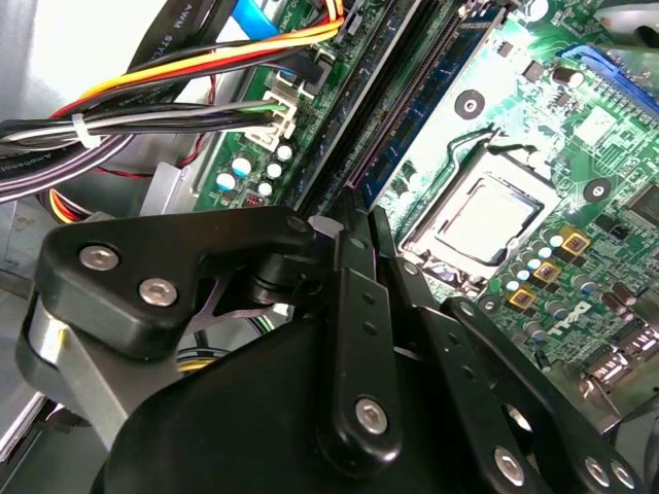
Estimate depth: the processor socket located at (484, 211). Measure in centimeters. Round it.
Roughly 18 cm.

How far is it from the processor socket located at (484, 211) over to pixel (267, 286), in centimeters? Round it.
Roughly 11 cm.

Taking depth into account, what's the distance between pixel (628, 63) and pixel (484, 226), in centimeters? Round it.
Roughly 8 cm.

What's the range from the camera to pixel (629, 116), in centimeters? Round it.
Roughly 17 cm.

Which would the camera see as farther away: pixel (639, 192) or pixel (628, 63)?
Pixel (639, 192).

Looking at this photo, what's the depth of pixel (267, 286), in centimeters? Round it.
Roughly 11 cm.

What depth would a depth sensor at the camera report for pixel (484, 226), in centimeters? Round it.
Roughly 18 cm.

